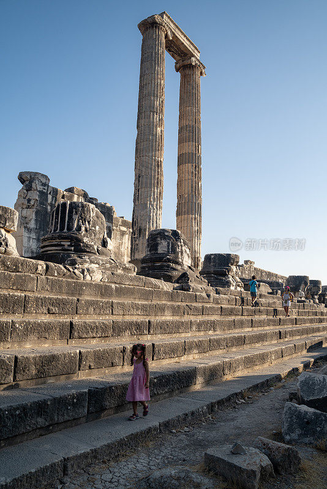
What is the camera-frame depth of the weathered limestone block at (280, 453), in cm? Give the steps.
Edges: (253, 446), (300, 461)
True size across the line of sight ≈ 36.6 cm
Size in the image = sqrt((300 - 253)^2 + (461 - 446)^2) = 49 px
Focal length ≈ 370 px
Distance = focal length * true size / size in the image = 370 * 36.6 / 49 = 276.4 cm
